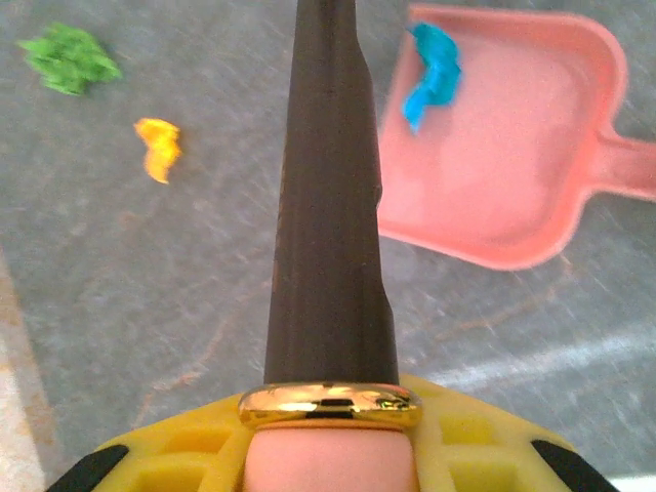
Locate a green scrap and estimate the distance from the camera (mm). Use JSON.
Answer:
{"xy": [70, 58], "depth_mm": 332}

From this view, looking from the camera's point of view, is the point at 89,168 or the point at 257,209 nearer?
the point at 257,209

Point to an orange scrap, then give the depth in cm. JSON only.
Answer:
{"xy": [158, 147], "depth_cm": 31.8}

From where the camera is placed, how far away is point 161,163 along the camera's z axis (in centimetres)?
31.8

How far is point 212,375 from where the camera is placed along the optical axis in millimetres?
340

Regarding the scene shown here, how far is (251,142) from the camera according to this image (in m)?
0.308

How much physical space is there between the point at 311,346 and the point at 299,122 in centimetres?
4.6

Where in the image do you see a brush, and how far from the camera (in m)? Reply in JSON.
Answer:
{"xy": [328, 205], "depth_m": 0.073}

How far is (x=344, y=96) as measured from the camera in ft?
0.274

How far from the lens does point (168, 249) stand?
343mm

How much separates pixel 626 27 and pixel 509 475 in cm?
26.9

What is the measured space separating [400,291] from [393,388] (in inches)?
8.75

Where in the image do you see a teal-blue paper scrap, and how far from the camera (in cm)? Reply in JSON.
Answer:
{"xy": [431, 72], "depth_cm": 24.5}

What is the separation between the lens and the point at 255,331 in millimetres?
322

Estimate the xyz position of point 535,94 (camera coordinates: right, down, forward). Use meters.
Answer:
(0.128, -0.092, 0.241)

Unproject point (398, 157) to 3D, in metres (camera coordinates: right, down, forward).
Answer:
(0.051, -0.060, 0.272)

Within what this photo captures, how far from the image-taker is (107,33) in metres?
0.346

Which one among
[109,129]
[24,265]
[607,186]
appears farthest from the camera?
[24,265]

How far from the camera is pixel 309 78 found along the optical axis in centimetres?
8.8

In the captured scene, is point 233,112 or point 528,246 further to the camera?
point 233,112

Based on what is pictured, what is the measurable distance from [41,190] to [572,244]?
0.453 m
